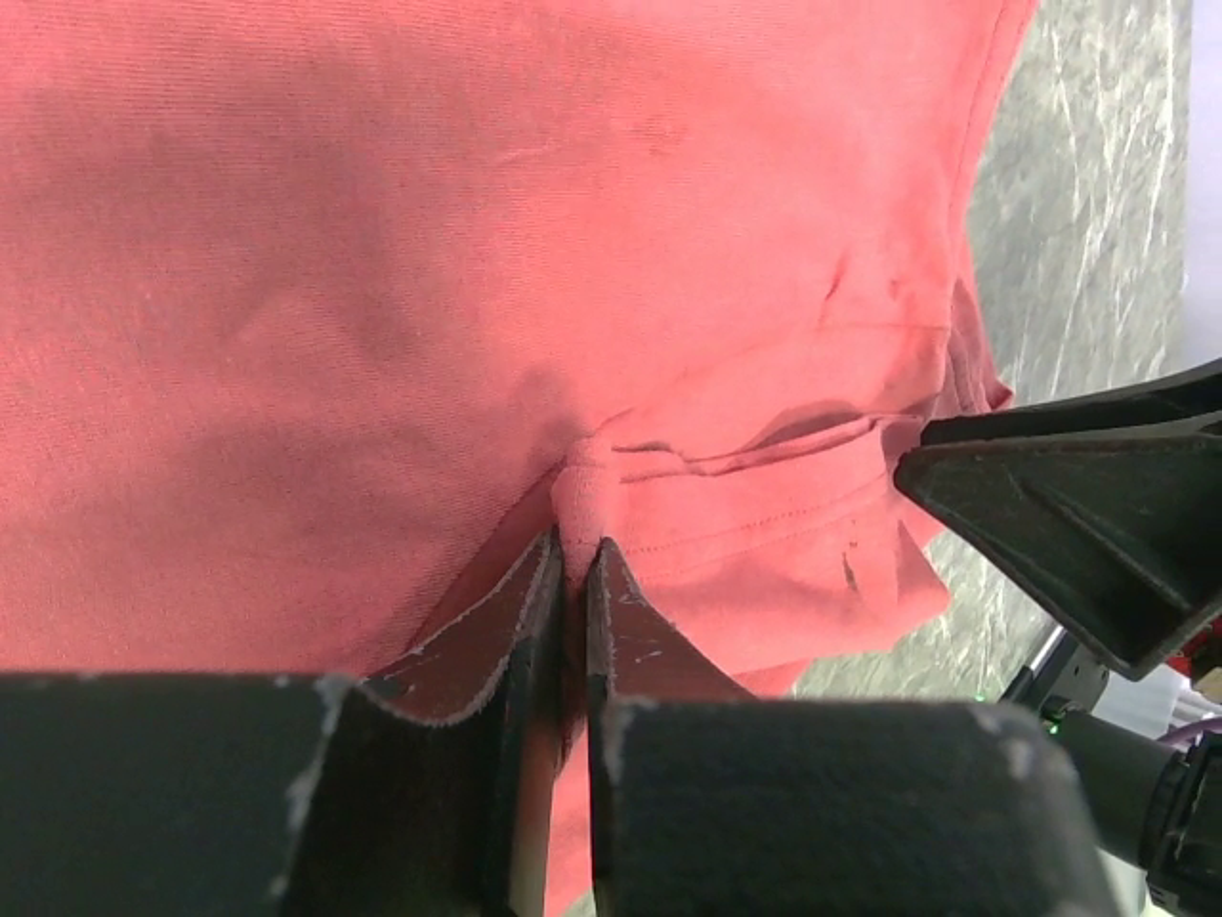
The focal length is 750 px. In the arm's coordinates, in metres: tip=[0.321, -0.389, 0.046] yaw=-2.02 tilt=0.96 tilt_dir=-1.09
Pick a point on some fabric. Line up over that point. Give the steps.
Fabric: pixel (384, 287)
Spot straight below the gripper: (525, 532)
Offset right in the picture ≈ -0.029 m
Offset up in the picture ≈ 0.051 m
Picture right, in the arm's axes = (cos(yaw), sin(yaw)) = (cos(-2.02), sin(-2.02)) = (-0.434, -0.901)
Picture up, in the arm's axes = (-sin(yaw), cos(yaw)) = (0.901, -0.434)
Move = offset right * picture right + offset up * picture up = -0.029 * (-0.434, -0.901) + 0.051 * (0.901, -0.434) = (0.059, 0.004) m
New position = tip + move = (0.321, -0.389) + (0.059, 0.004) = (0.380, -0.385) m
Length of the move = sqrt(0.059^2 + 0.004^2) = 0.059 m
Lined up before the move (within 0.02 m)? 0.059 >= 0.02, so no
